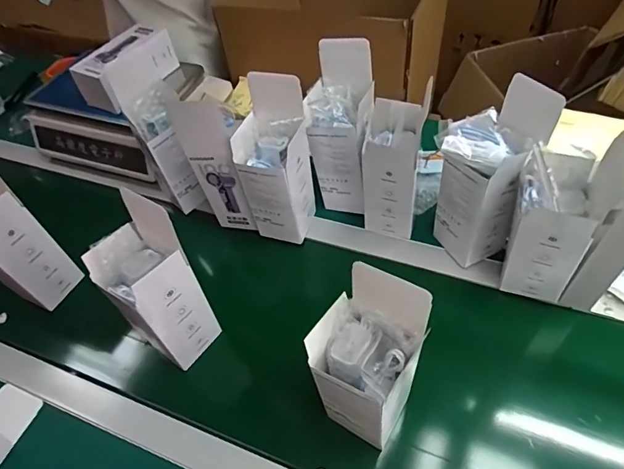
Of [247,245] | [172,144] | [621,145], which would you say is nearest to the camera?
[621,145]

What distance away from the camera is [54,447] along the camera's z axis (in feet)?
1.754

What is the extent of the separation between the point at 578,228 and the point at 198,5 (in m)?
0.831

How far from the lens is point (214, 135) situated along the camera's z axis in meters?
0.548

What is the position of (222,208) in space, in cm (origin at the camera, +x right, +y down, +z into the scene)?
(-13.9, -4.0, 67.1)

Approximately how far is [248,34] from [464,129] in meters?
0.582

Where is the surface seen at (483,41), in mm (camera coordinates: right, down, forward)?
(680, -768, 1726)

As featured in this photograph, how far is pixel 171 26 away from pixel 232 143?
53.4 cm

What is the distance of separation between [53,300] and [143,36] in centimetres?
46.2

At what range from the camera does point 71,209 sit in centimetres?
128.7

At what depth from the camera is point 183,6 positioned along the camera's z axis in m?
0.899

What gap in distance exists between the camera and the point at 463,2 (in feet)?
5.453

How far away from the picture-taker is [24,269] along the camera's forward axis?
587mm

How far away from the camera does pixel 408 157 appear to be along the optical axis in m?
0.513

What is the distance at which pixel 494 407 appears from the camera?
838 mm

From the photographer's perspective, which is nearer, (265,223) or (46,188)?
(265,223)

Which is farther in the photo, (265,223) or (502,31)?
(502,31)

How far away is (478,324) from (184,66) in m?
0.692

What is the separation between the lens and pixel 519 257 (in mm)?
516

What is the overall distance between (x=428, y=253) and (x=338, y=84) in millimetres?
275

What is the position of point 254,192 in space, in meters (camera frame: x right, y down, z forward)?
(-0.080, -0.058, 0.601)

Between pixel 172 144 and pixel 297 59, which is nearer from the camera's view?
pixel 172 144

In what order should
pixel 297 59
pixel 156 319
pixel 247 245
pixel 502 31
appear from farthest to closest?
pixel 502 31, pixel 297 59, pixel 247 245, pixel 156 319
